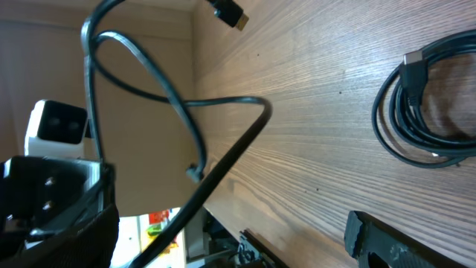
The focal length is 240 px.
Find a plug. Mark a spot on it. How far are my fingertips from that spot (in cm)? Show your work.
Where the fingertips would meet: at (235, 222), depth ~ 9.5 cm
Plug: at (413, 67), depth ~ 21.5 cm
Ahead = object depth - fingertip depth = 21.5 - 9.5 = 12.0 cm
Right of the fingertips ~ 16.1 cm
Down from the fingertips ~ -9.4 cm
Straight-line distance = sqrt(ahead**2 + right**2 + down**2) = sqrt(12.0**2 + 16.1**2 + (-9.4)**2) = 22.2 cm
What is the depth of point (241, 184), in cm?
65.5
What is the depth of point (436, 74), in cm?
23.2
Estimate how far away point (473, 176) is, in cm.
21.4
